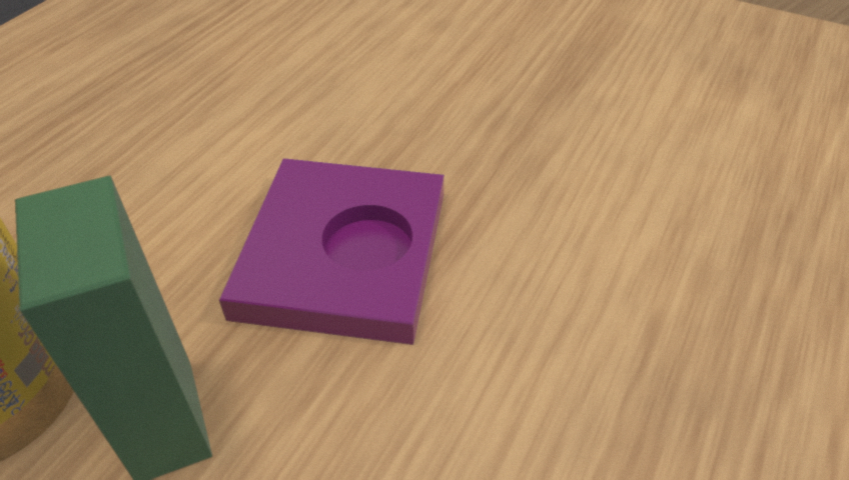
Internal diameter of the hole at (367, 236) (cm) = 3.3
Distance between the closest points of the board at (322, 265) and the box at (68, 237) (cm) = 1.9
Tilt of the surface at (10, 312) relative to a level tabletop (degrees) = 90
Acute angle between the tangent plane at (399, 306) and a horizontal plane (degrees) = 0
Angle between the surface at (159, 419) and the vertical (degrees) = 0
